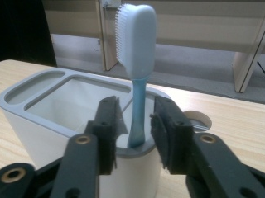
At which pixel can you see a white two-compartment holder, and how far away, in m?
[47, 107], 0.170 m

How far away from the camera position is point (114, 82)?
17.3 centimetres

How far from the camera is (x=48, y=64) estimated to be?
1329mm

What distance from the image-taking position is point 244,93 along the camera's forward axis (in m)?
1.516

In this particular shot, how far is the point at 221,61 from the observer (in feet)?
6.566

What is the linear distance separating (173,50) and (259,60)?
902 mm

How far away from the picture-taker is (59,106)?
19.2 centimetres

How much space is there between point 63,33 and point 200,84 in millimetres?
1389

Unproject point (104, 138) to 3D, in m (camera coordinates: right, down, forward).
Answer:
(-0.012, 0.016, 0.072)

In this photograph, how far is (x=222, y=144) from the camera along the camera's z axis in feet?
0.223

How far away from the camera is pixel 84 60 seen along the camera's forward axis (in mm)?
2053

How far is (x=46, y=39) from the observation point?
1210 mm

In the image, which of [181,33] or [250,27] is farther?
[181,33]

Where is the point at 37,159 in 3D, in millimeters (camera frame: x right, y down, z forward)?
(-102, 65, 185)

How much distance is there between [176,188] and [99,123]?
17.1 centimetres

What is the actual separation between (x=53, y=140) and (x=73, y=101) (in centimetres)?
8.0

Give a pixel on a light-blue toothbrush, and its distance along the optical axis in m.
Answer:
(136, 37), 0.074 m

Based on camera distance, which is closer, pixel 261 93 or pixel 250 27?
pixel 250 27

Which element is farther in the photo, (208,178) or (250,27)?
(250,27)
